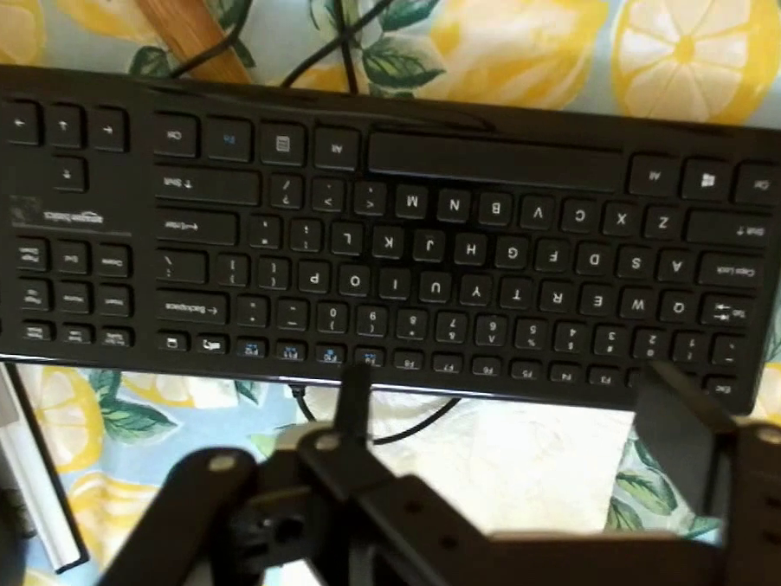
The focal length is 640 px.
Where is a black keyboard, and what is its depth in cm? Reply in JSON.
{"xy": [114, 222], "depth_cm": 28.8}
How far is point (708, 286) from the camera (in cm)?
29.7
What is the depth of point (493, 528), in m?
0.359
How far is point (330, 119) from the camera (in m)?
0.276
